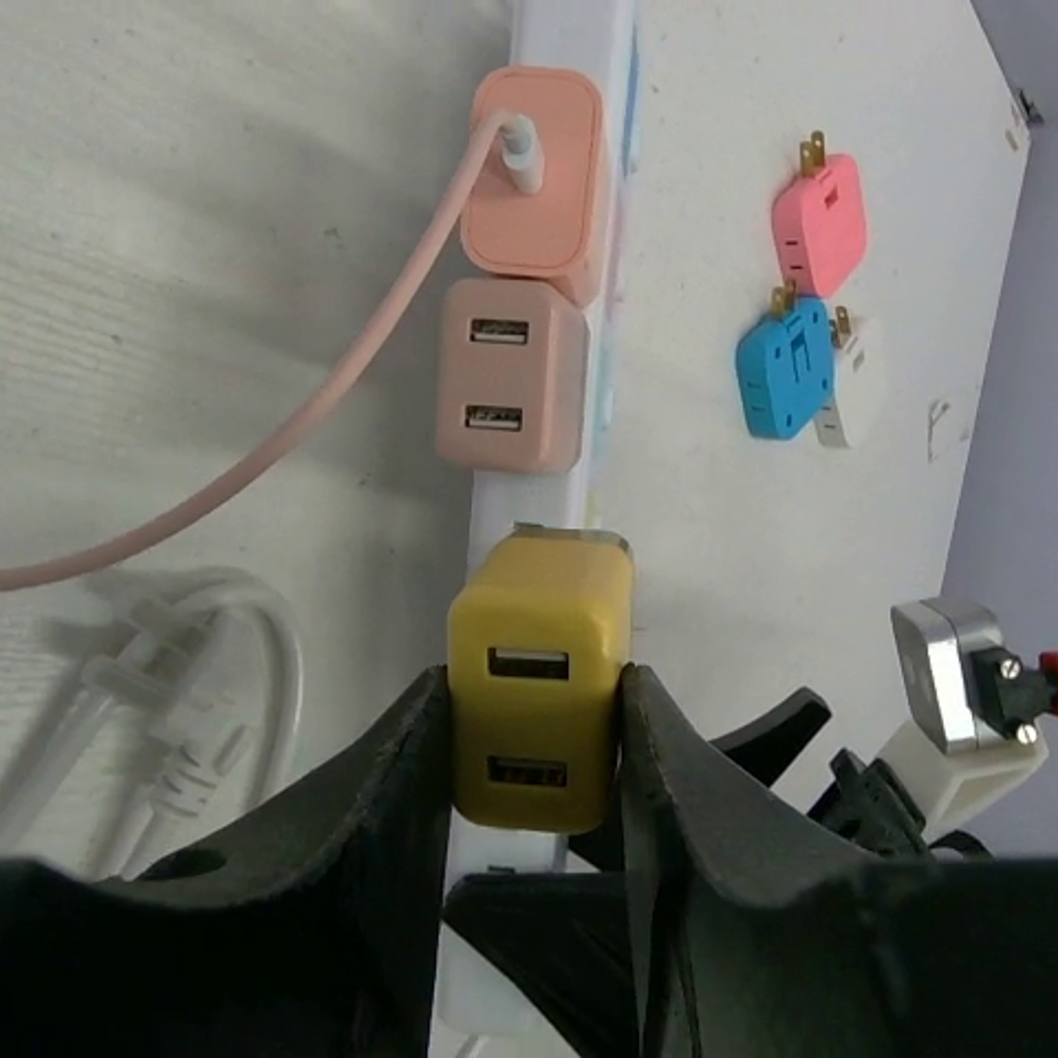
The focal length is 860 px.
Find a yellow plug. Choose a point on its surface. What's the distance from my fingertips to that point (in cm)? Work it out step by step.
Where the fingertips would meet: pixel (541, 678), depth ~ 14.8 cm
Yellow plug: pixel (543, 618), depth ~ 12.7 cm
Ahead = object depth - fingertip depth = 12.7 - 14.8 = -2.1 cm
Right of the fingertips ~ 0.1 cm
Down from the fingertips ~ -1.2 cm
Straight-line distance = sqrt(ahead**2 + right**2 + down**2) = sqrt((-2.1)**2 + 0.1**2 + (-1.2)**2) = 2.4 cm
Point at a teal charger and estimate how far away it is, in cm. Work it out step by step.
Pixel: (787, 351)
Edge pixels: (785, 298), (785, 437)
Size in pixels = 437 - 298 = 139 px
True size ~ 6.6 cm
Distance from the camera = focal length * true size / size in pixels = 860 * 6.6 / 139 = 40.8 cm
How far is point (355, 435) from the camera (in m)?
0.251
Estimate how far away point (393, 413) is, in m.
0.260
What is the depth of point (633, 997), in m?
0.226
